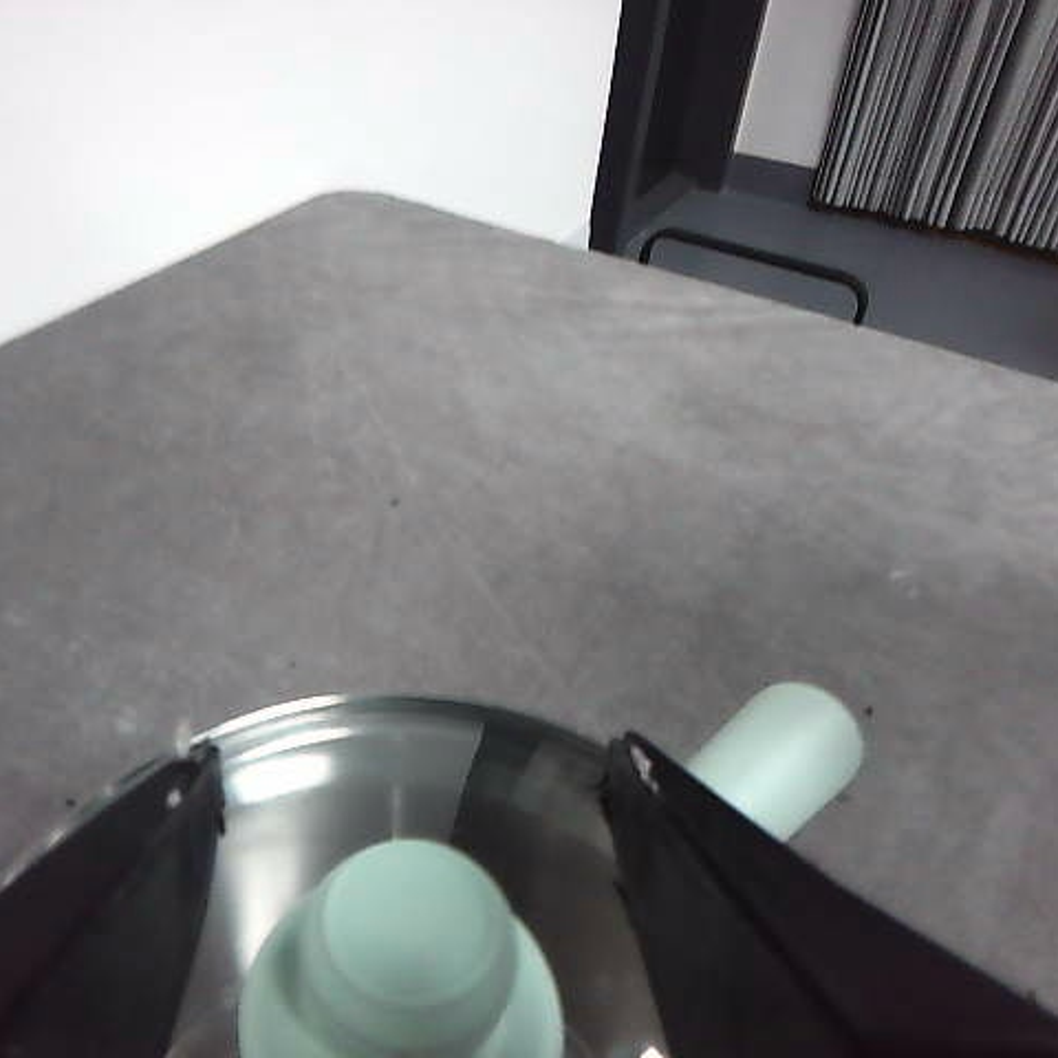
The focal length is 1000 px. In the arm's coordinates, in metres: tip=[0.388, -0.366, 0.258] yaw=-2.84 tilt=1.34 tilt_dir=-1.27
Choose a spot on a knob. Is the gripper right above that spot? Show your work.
Knob: at (402, 959)
Going straight down, the gripper lands at: (427, 944)
Gap right in the picture ≈ -0.004 m
Gap up in the picture ≈ -0.002 m
Picture right, in the arm's axes = (cos(yaw), sin(yaw)) = (cos(-2.84), sin(-2.84)) = (-0.955, -0.297)
Picture up, in the arm's axes = (-sin(yaw), cos(yaw)) = (0.297, -0.955)
Move = gap right * picture right + gap up * picture up = -0.004 * (-0.955, -0.297) + (-0.002) * (0.297, -0.955) = (0.003, 0.003) m
Target = tip + move = (0.388, -0.366) + (0.003, 0.003) = (0.391, -0.363) m
Distance to move = sqrt(0.003^2 + 0.003^2) = 0.004 m
Lined up (within 0.02 m)? 0.004 < 0.02, so yes
